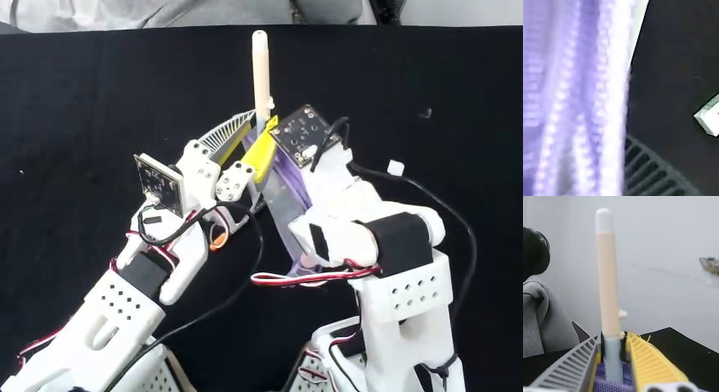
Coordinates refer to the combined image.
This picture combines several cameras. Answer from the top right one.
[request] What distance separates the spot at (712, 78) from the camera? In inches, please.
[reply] 11.3 inches
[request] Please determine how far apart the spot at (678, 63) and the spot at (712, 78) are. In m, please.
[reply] 0.025 metres
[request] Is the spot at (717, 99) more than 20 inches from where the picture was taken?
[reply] No
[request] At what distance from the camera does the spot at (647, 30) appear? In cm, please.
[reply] 27.9 centimetres
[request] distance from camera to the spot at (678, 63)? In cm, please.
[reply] 28.3 centimetres
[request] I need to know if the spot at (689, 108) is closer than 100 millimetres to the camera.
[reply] No
